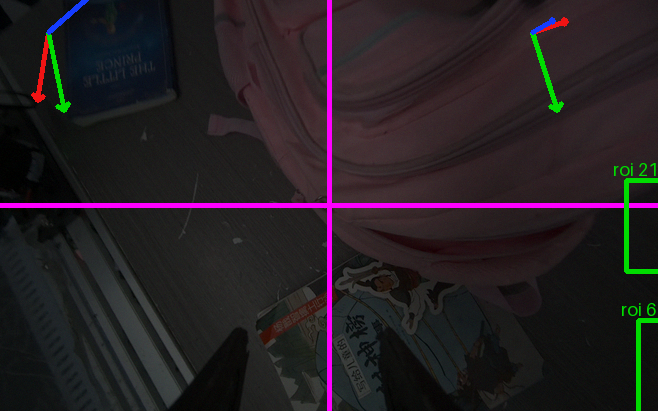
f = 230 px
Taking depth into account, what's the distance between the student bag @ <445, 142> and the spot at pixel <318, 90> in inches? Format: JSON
{"result_in": 3.6}
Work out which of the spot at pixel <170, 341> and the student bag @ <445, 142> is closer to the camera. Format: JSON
{"result": "student bag @ <445, 142>"}
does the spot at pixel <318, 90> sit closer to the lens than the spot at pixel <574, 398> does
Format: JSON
{"result": true}
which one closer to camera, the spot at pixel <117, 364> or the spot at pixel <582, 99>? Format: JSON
{"result": "spot at pixel <582, 99>"}
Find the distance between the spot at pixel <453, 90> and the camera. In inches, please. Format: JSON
{"result_in": 5.4}
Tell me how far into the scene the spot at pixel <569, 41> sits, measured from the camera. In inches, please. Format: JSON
{"result_in": 4.5}
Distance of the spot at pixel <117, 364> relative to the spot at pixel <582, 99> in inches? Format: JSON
{"result_in": 17.1}
